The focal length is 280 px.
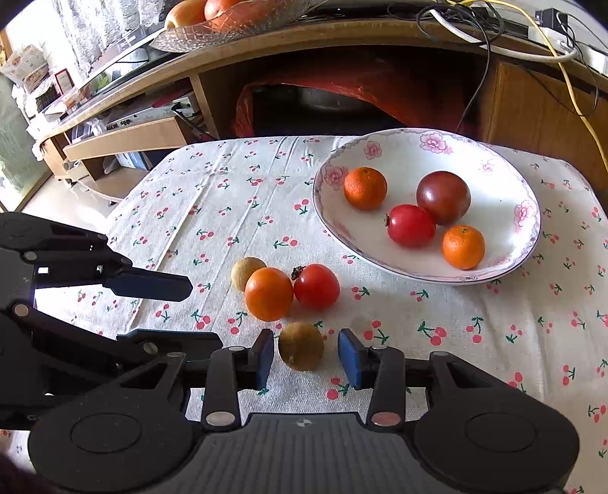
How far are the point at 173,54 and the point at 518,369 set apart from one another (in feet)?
2.492

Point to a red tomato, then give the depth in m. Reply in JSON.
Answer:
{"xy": [316, 286], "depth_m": 0.167}

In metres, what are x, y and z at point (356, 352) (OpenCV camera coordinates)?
(0.020, 0.033, 0.107)

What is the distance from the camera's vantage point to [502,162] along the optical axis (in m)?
0.191

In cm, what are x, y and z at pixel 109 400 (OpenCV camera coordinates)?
(-4.8, 3.2, 5.0)

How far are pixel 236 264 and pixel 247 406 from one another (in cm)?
9.4

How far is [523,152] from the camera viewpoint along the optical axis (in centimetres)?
22.7

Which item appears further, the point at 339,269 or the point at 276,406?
the point at 339,269

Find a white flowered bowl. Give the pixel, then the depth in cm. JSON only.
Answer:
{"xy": [505, 182], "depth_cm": 18.8}

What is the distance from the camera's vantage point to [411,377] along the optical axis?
86 millimetres

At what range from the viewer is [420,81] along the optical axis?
335 mm

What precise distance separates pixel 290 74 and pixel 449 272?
1.201 ft

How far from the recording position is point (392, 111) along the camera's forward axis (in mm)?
306

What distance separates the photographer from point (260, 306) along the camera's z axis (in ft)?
0.535

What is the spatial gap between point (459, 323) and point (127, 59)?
1.123 meters

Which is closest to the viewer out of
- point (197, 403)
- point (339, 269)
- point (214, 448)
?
point (214, 448)

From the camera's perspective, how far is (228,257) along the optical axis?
8.69 inches

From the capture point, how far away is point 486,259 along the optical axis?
0.532 ft

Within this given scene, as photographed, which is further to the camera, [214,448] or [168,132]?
[168,132]
